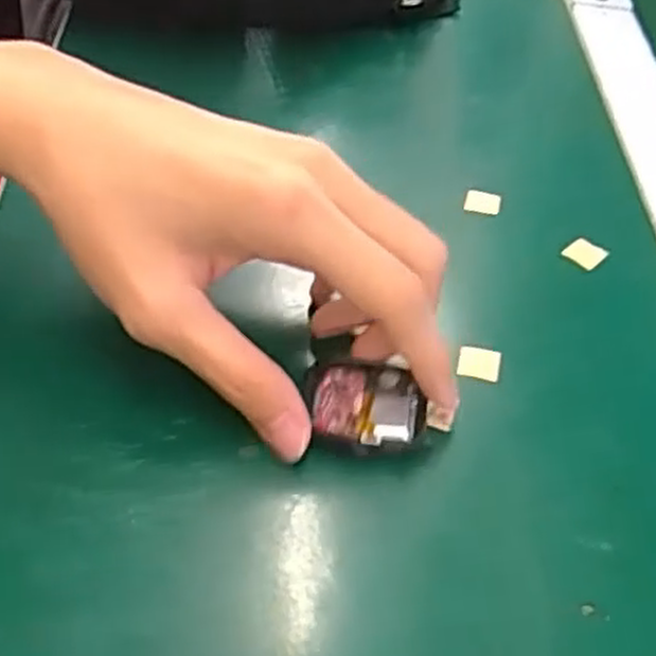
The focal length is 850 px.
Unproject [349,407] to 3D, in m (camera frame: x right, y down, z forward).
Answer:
(0.008, 0.029, 0.300)

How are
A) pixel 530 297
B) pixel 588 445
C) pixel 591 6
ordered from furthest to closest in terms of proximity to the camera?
1. pixel 591 6
2. pixel 530 297
3. pixel 588 445

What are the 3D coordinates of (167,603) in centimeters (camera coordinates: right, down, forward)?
(-4.9, 8.5, 25.2)

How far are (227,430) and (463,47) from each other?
1.047 ft

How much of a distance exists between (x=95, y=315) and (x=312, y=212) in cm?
11.6

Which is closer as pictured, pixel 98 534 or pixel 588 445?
pixel 98 534

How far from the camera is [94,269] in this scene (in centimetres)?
27.6

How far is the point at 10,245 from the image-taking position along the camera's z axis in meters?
0.35

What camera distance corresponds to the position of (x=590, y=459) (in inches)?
12.20

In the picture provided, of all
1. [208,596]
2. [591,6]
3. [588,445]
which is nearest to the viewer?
[208,596]

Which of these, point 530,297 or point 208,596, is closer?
point 208,596

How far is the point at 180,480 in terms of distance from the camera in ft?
0.93

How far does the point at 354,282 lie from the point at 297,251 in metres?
0.02

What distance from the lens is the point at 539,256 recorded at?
385mm

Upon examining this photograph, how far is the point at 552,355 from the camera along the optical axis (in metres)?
0.34

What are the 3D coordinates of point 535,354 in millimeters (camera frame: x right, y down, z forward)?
(85, 12, 345)

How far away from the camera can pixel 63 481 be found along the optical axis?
283 mm

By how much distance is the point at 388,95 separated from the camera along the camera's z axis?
466 millimetres

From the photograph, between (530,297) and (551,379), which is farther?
(530,297)

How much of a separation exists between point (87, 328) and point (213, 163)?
98mm

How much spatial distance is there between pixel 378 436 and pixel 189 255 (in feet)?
0.29

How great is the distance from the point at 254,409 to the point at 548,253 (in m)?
0.17

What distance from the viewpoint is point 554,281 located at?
1.238ft
